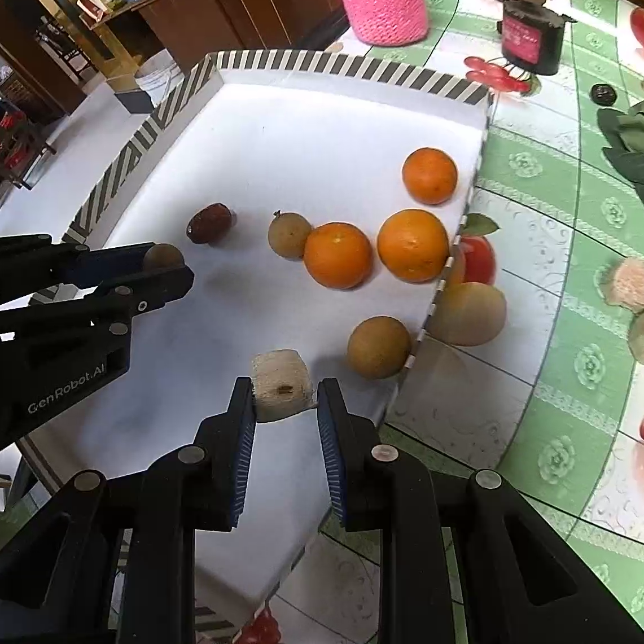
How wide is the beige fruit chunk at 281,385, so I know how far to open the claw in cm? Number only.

1.9

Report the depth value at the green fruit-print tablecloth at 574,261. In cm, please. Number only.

13.7

